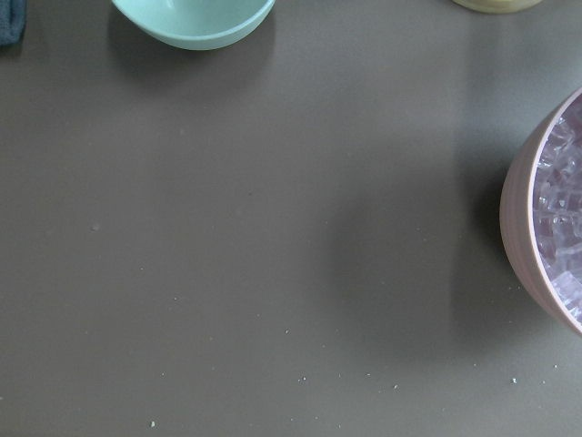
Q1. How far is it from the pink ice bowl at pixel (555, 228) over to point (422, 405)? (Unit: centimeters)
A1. 17.0 centimeters.

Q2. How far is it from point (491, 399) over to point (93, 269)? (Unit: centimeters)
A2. 33.5 centimeters.

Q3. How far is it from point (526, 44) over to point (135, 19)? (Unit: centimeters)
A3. 31.7 centimeters.

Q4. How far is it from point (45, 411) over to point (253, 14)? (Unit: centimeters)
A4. 34.7 centimeters.

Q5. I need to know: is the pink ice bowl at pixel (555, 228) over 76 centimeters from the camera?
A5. Nope.

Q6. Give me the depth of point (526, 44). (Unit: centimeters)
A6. 36.1 centimeters.

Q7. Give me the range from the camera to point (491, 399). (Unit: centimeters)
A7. 33.9 centimeters.

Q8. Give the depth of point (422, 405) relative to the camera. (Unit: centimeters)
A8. 33.6 centimeters.

